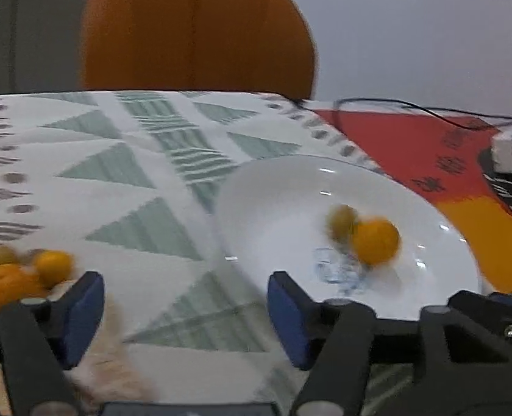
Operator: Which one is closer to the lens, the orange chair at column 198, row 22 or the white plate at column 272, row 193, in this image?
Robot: The white plate.
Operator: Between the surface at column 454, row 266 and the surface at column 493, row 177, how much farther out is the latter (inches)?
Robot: 10.5 inches.
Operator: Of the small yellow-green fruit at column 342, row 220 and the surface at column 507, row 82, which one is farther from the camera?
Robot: The surface at column 507, row 82.
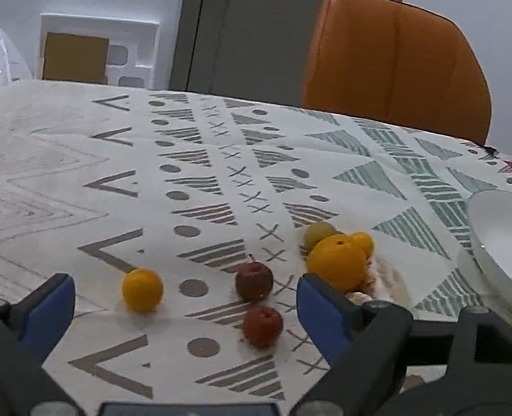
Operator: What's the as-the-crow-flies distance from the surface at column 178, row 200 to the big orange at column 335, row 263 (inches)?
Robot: 5.2 inches.
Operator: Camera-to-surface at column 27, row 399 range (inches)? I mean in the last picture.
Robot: 2.3 inches.
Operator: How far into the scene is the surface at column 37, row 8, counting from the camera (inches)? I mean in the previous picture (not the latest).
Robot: 54.6 inches.
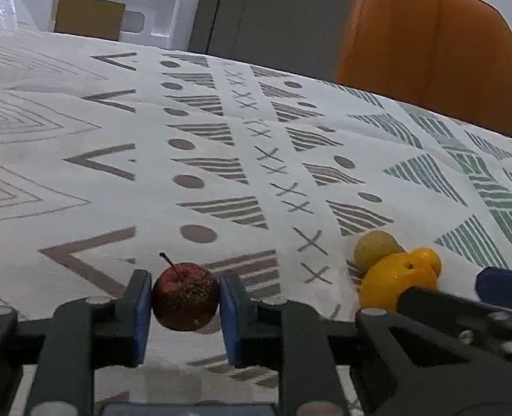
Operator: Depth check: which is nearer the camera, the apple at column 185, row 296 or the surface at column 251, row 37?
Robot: The apple at column 185, row 296.
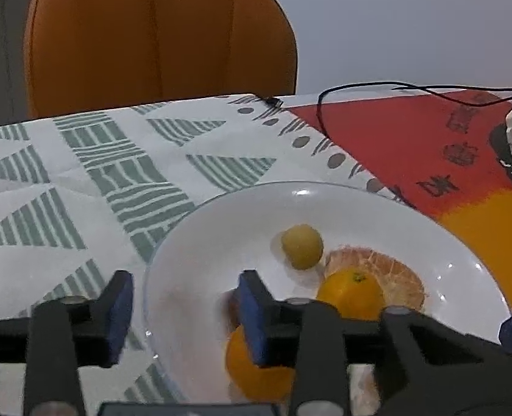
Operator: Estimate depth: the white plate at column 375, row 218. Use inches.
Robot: 12.1 inches.
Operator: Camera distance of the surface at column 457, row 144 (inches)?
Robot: 20.5 inches.
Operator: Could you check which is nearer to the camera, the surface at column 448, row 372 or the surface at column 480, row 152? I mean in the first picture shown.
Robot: The surface at column 448, row 372.
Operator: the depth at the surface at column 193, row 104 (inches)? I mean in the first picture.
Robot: 20.9 inches.
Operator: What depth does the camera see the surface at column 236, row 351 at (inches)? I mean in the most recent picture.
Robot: 7.9 inches.
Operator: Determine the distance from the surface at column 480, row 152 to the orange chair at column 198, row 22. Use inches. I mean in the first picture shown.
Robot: 21.9 inches.
